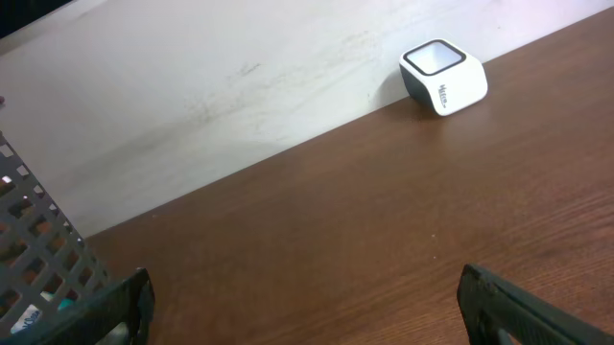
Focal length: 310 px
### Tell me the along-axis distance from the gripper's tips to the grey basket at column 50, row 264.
0.147 m

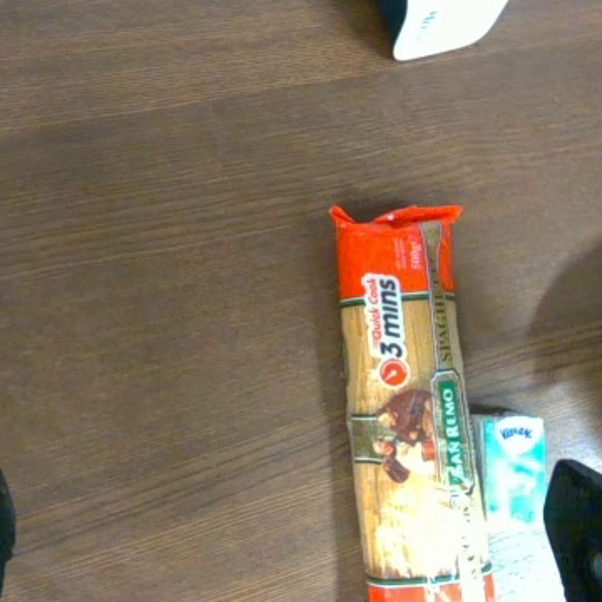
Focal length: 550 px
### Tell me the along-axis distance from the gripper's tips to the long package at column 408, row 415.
0.214 m

